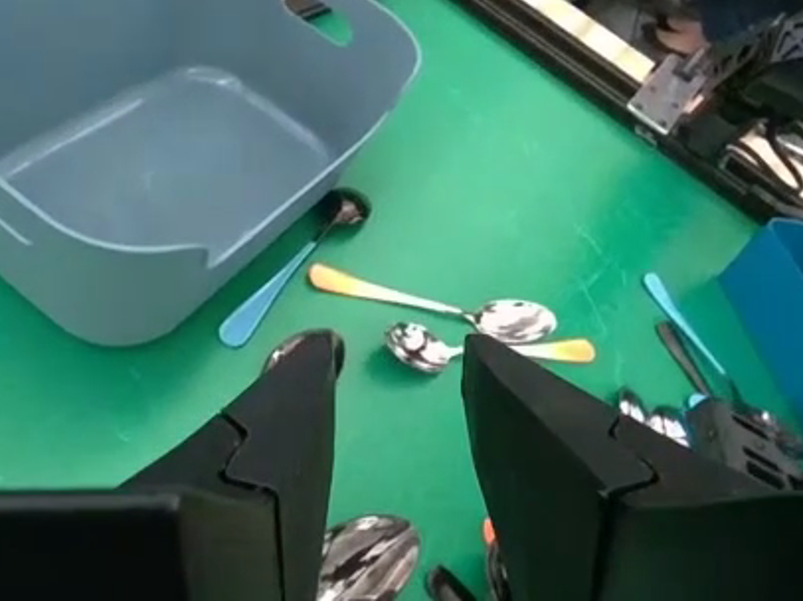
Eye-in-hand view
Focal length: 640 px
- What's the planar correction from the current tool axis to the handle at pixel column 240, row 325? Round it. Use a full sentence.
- The alignment correction needed for the handle at pixel column 240, row 325 in the gripper's frame is 7 centimetres left and 11 centimetres down.
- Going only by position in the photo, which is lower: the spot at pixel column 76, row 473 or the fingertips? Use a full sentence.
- In the photo, the spot at pixel column 76, row 473 appears lower than the fingertips.
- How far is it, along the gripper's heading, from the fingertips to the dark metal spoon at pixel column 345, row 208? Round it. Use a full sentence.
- The approach depth from the fingertips to the dark metal spoon at pixel column 345, row 208 is about 34 centimetres.
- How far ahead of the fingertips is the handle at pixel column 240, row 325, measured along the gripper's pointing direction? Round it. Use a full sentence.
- In the pointing direction, the distance still to close between the jaws and the handle at pixel column 240, row 325 is 24 centimetres.
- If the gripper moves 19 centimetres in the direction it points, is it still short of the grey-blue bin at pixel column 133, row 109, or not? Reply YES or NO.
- YES.
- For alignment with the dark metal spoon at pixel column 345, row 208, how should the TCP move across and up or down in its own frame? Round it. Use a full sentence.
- The sideways and vertical offset from the gripper's axis to the dark metal spoon at pixel column 345, row 208 is 1 centimetre to the left and 7 centimetres down.
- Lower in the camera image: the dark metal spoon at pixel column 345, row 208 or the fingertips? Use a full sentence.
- In the camera image, the fingertips appear lower than the dark metal spoon at pixel column 345, row 208.
